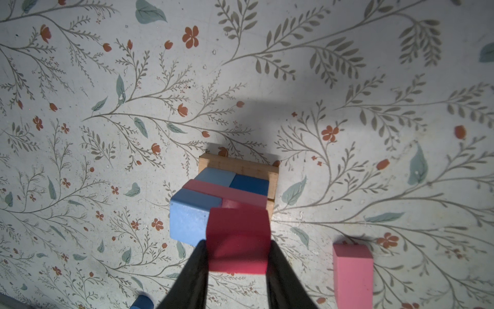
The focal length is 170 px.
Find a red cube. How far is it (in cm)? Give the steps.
Pixel: (237, 230)
Edge pixels: (206, 239), (269, 241)
Size in pixels = √((269 - 206)² + (241 - 239)²) = 63 px
Real size ≈ 3.1 cm
Distance from the camera = focal length × real size / size in pixels = 170 × 3.1 / 63 = 8.4 cm
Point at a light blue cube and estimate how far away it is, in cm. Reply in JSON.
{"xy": [191, 204], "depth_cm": 10.5}
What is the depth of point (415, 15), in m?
0.115
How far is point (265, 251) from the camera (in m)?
0.086
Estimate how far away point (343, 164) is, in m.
0.149
